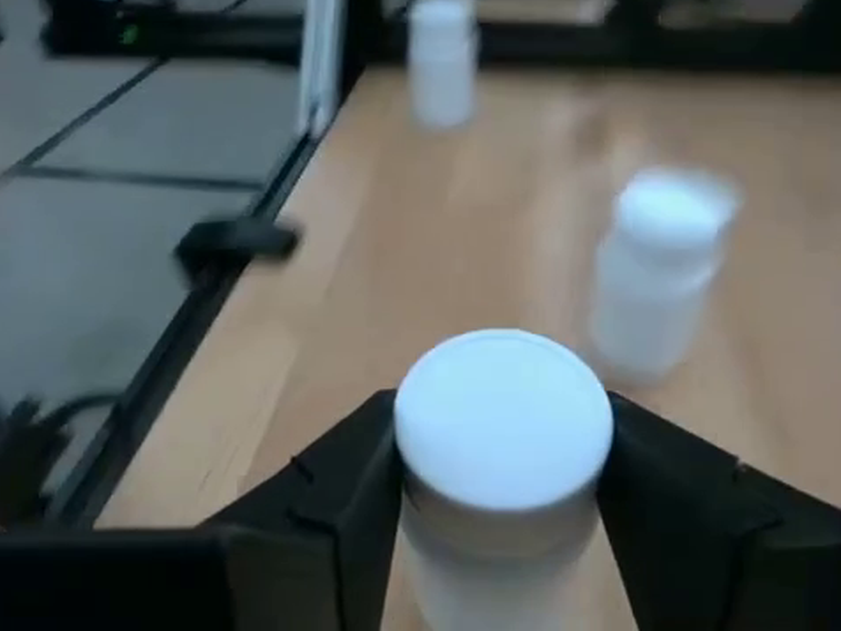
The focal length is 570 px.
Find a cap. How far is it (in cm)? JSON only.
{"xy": [502, 407], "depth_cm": 10.2}
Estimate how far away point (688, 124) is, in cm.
43.3
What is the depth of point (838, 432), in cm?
22.5
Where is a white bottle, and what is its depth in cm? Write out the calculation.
Pixel: (659, 253)
Opposite edges: (598, 253), (707, 292)
Apparent size = √((707 - 598)² + (292 - 253)²) = 116 px
Real size ≈ 4.4 cm
Distance = focal length × real size / apparent size = 570 × 4.4 / 116 = 21.6 cm
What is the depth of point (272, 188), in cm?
39.4
